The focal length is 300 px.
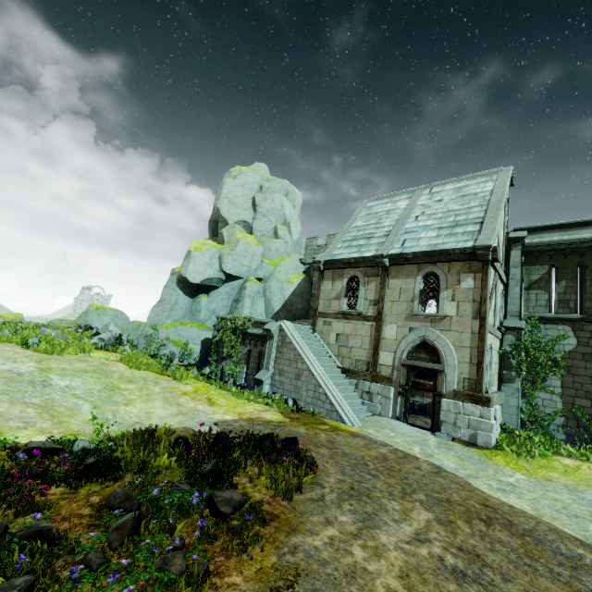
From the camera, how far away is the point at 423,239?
14.3 metres

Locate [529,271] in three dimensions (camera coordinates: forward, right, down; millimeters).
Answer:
(14734, 11626, -1220)

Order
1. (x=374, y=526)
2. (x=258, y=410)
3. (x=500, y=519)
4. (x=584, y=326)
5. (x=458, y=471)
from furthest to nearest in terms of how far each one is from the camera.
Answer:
(x=584, y=326), (x=258, y=410), (x=458, y=471), (x=500, y=519), (x=374, y=526)

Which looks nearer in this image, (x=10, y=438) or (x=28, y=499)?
(x=28, y=499)

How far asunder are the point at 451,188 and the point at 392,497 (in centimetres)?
1628

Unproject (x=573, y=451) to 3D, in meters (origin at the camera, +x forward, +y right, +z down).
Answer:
(10.22, 9.56, 5.38)

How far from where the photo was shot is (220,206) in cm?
2583

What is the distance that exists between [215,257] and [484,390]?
57.6ft

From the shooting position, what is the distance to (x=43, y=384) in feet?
29.0

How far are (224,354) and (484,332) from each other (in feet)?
43.0

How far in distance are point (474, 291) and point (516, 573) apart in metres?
9.33

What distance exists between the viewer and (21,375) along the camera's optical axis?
900cm

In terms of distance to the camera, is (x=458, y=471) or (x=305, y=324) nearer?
(x=458, y=471)

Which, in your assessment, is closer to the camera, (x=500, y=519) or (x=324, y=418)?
(x=500, y=519)

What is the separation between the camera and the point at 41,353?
36.3 ft

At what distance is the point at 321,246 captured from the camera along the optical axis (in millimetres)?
24188

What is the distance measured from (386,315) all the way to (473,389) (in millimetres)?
4614

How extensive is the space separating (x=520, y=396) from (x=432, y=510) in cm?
1039

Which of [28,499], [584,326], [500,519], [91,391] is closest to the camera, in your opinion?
[28,499]

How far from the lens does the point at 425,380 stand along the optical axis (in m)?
14.8

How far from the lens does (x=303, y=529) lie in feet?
15.6

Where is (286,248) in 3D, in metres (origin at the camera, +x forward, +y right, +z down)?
(24.81, -0.81, -3.99)

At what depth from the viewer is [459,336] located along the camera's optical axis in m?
12.0
